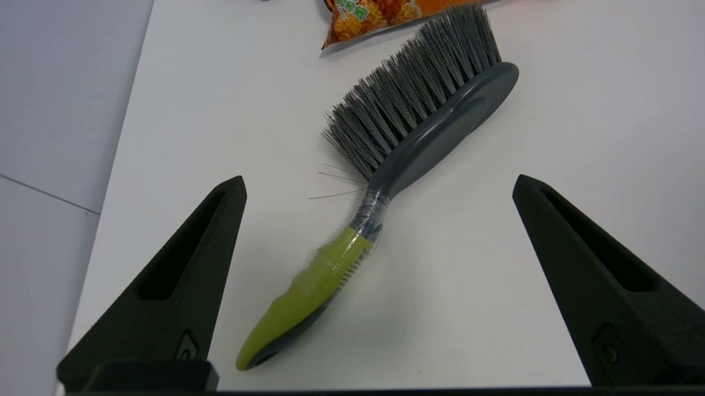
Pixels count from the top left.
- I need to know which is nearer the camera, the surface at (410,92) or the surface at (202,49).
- the surface at (410,92)
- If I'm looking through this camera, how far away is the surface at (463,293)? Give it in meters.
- about 0.221 metres
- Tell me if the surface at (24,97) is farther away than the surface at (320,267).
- yep
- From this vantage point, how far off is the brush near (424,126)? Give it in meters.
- about 0.227 metres
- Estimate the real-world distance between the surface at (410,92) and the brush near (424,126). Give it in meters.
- about 0.027 metres
